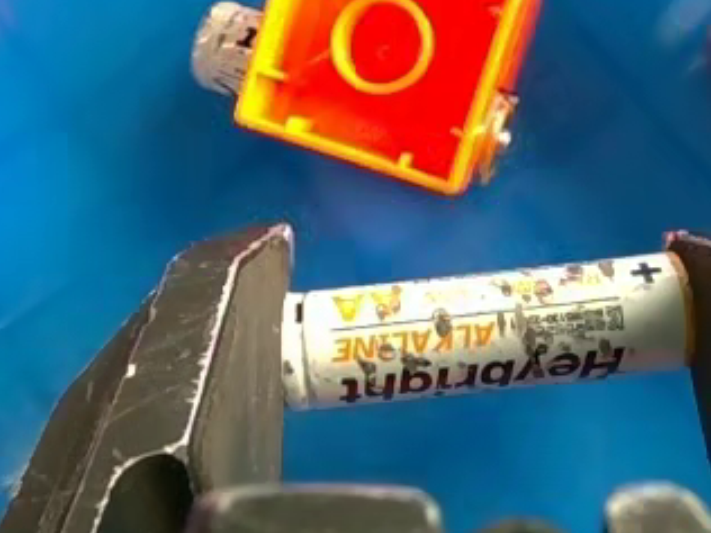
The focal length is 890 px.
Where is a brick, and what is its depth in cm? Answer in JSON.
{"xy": [383, 41], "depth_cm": 14.1}
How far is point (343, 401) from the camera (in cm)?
10.5
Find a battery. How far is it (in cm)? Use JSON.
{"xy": [484, 331], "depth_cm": 10.2}
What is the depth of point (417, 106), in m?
0.140
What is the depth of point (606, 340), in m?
0.103
